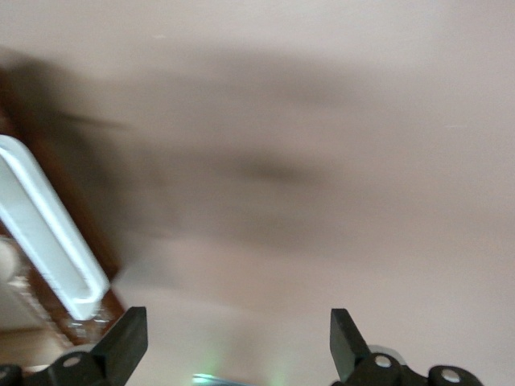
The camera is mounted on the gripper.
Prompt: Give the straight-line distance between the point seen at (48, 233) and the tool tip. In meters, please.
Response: 0.240

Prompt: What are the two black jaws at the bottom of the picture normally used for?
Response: They are used for gripping and holding objects.

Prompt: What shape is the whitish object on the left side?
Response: It is long and narrow with rounded corners.

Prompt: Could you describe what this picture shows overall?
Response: Most of the view is a plain, pale surface with blurry, soft shadows across it. On the left there is a whitish, elongated object next to something dark reddish-brown, and a bit of green glow shows near the bottom. Two dark gripper fingers reach in from the lower corners.

